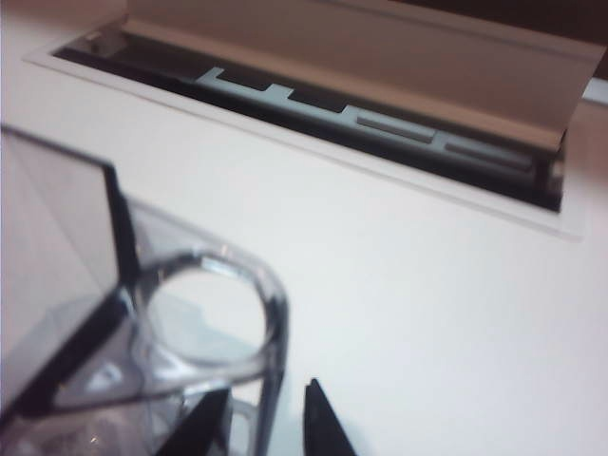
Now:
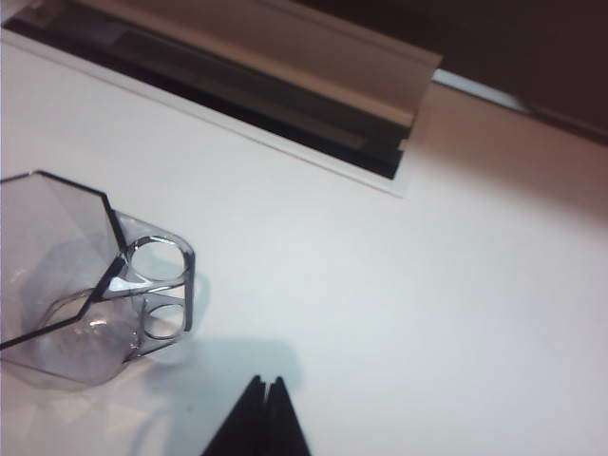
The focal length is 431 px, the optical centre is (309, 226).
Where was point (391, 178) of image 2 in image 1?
[557, 211]
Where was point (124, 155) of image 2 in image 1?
[178, 183]
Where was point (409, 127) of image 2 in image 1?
[558, 150]
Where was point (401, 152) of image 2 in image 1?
[560, 179]
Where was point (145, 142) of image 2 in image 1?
[206, 169]
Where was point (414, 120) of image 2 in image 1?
[563, 141]
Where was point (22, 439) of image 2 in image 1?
out of view
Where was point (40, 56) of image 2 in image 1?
[90, 81]
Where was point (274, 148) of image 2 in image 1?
[377, 175]
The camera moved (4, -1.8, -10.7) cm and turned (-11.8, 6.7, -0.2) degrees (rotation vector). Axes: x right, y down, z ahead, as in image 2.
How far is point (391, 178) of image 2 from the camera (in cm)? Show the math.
In image 1: (557, 211)
Lens distortion: small
Corrected for the turn = (557, 211) rotated by (11.8, -6.7, 0.2) degrees = (500, 124)
Parallax in x = 500 − 391 = 109 px
Pixels from centre = 500 − 309 = 191 px
Depth = (focal length × move right − pixels from centre × move ahead) ÷ parallax = (431 × 4 − 191 × (-10.7)) ÷ 109 = (1724 − (-2043.7)) ÷ 109 = 3767.7 ÷ 109 = 34.6 cm
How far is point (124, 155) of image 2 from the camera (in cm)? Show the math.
In image 1: (178, 183)
Lens distortion: small
Corrected for the turn = (178, 183) rotated by (11.8, -6.7, 0.2) degrees = (113, 85)
Parallax in y = 85 − 155 = -70 px
Pixels from centre = 85 − 226 = -141 px
Depth = (focal length × move down − pixels from centre × move ahead) ÷ parallax = (431 × (-1.8) − (-141) × (-10.7)) ÷ (-70) = (-775.8 − 1508.7) ÷ (-70) = -2284.5 ÷ (-70) = 32.6 cm
